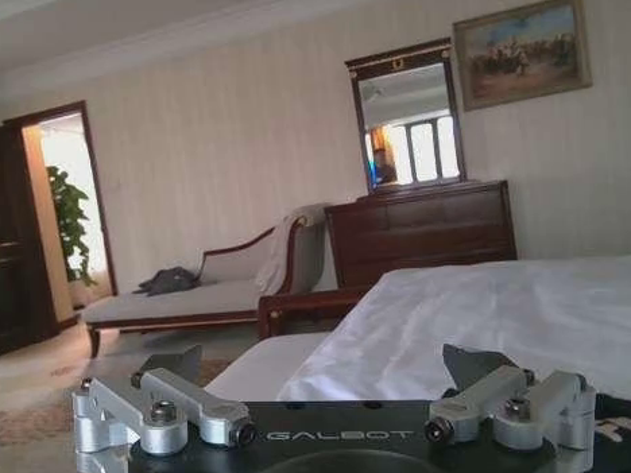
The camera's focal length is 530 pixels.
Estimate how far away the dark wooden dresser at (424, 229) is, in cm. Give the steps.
Real size: about 113.4 cm
Edges: (331, 246), (509, 215)
Apparent size = sqrt((509 - 331)^2 + (246 - 215)^2) = 181 px
Depth = focal length * real size / apparent size = 530 * 113.4 / 181 = 332.1 cm
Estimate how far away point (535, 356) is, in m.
0.92
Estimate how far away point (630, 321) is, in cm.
103.6
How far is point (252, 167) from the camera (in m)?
4.19
